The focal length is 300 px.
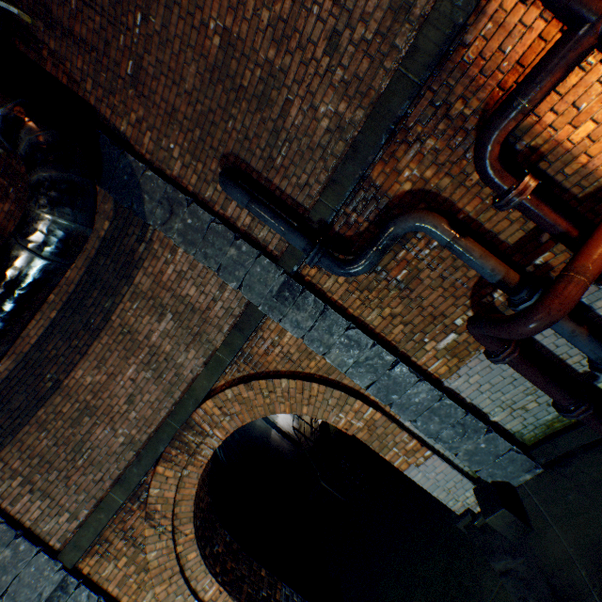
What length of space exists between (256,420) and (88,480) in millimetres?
7580

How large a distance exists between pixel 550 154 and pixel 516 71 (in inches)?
29.5

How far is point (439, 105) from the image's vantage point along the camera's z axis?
9.06 feet

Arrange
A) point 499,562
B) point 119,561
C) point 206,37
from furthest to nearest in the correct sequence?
point 119,561, point 499,562, point 206,37

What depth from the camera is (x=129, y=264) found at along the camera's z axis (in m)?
4.69

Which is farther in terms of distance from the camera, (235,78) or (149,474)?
(149,474)

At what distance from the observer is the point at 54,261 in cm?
338

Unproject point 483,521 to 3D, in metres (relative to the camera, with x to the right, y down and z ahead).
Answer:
(2.64, 3.20, 4.37)

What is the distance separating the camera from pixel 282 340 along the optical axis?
453 centimetres

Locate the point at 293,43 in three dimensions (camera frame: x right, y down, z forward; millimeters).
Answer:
(-70, -2541, 2973)

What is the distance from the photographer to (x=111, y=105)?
4.03 metres

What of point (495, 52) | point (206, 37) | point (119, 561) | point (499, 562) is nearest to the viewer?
point (495, 52)

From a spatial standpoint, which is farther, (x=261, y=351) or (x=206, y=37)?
(x=261, y=351)

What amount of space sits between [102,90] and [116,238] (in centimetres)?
195

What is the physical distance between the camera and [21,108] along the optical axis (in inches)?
128

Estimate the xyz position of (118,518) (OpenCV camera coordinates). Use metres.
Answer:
(-2.87, 3.41, 4.72)

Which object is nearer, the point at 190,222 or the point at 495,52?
the point at 495,52

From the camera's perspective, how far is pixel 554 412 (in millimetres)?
3828

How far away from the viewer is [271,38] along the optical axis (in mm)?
3027

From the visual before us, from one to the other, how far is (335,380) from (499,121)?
3537mm

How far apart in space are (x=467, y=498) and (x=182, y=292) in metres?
5.26

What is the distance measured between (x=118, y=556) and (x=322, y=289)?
16.9ft

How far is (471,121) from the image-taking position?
2.73 meters
